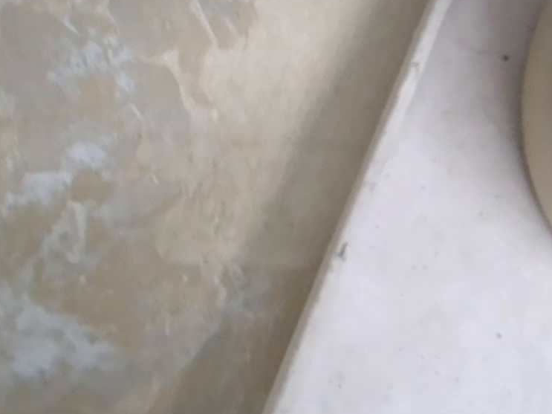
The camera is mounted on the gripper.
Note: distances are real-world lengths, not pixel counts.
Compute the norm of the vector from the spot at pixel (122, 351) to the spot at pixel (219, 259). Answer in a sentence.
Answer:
The spot at pixel (122, 351) and the spot at pixel (219, 259) are 27 millimetres apart.
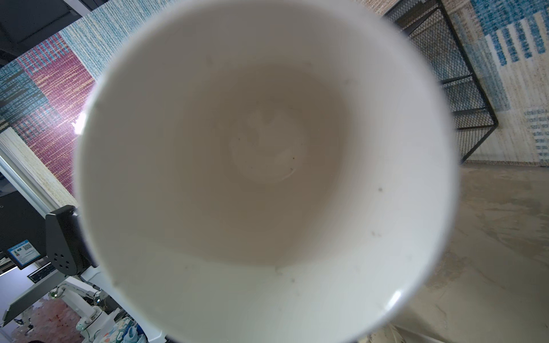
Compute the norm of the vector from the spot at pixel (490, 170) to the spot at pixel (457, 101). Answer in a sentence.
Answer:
The spot at pixel (490, 170) and the spot at pixel (457, 101) are 158 millimetres apart.
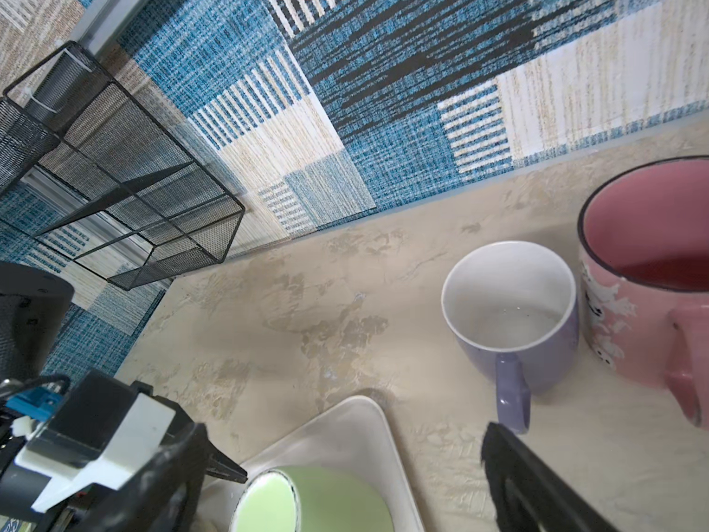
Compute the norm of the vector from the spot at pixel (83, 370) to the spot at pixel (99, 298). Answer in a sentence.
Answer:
The spot at pixel (83, 370) and the spot at pixel (99, 298) are 150 millimetres apart.
